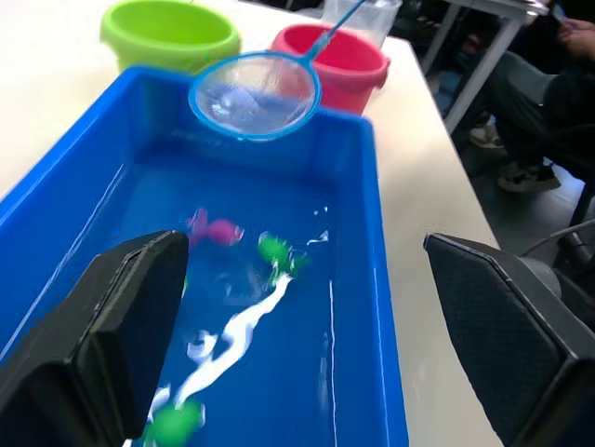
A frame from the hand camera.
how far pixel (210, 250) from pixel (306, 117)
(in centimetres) 9.7
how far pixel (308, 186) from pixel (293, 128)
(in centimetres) 8.8
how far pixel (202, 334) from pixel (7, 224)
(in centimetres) 9.8
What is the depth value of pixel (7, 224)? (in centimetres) 15.0
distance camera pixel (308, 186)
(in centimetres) 28.5
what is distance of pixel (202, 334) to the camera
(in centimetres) 18.6
